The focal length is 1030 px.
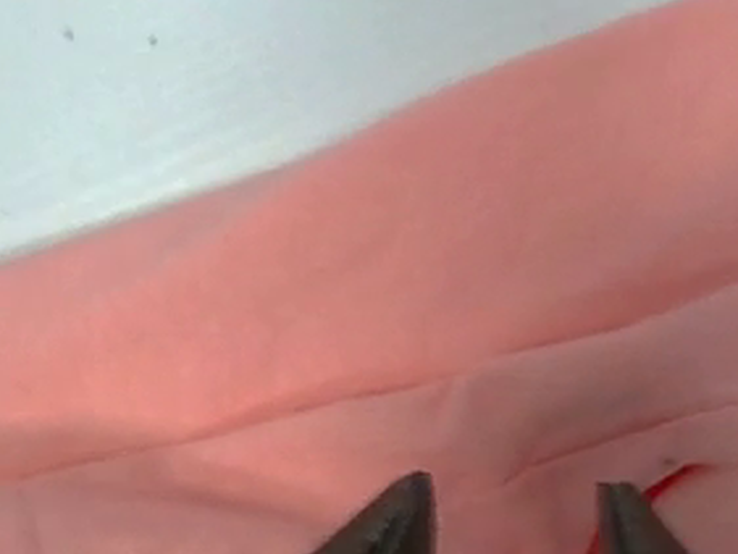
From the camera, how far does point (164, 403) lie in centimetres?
20.8

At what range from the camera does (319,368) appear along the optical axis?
0.672ft

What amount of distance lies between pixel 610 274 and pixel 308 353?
0.06 metres

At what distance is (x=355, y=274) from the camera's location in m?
0.20

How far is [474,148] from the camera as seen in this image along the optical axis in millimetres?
204

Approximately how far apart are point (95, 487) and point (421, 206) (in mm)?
82

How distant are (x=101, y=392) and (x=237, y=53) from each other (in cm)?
7.1

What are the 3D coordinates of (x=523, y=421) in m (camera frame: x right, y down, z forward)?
(0.030, 0.028, 0.196)

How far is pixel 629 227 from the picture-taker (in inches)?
7.86

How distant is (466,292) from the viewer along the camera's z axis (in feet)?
0.66

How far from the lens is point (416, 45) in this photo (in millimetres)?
207

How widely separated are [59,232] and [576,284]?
0.329 feet

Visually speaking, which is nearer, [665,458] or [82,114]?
[665,458]

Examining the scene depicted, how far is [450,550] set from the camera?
0.637 feet

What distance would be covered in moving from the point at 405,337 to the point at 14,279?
76 millimetres

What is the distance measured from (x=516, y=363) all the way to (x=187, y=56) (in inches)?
3.41

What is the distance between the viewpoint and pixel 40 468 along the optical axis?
210mm

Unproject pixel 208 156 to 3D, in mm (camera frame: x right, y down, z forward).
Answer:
(-30, -23, 210)

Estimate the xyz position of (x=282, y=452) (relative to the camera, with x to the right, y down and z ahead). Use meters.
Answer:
(-0.016, 0.034, 0.203)
